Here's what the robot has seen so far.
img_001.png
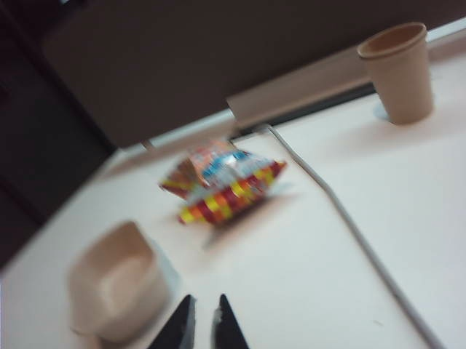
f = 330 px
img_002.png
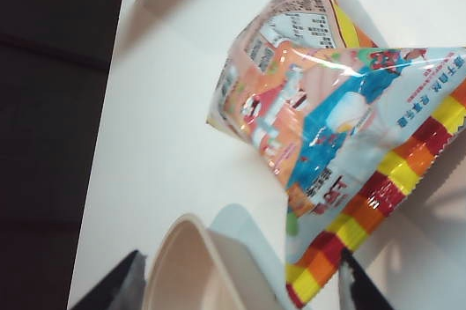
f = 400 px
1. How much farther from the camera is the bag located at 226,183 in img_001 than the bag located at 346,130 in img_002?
23.1 cm
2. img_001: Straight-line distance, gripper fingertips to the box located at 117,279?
Around 41.5 cm
